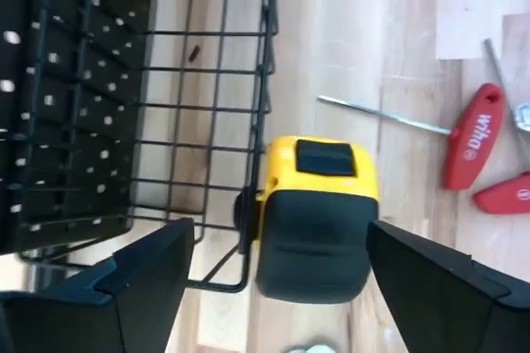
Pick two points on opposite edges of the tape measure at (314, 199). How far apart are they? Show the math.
Real size ≈ 7.5 cm
Edges: (299, 302), (323, 139)
Apparent size = √((323 - 299)² + (302 - 139)²) = 165 px
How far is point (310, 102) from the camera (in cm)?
26.5
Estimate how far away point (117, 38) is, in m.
0.239
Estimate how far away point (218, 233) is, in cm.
27.9
